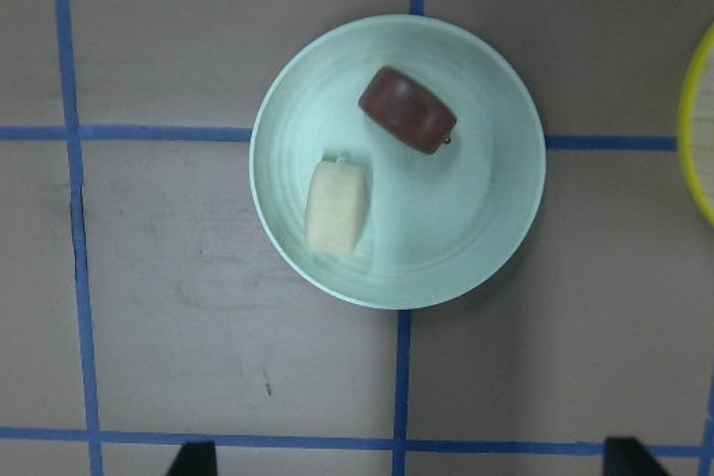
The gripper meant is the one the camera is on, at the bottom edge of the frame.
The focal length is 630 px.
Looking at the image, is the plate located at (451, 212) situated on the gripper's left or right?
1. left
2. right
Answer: 2
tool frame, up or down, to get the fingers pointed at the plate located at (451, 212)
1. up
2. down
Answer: 1
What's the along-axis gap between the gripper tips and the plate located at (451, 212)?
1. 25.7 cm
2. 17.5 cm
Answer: 1
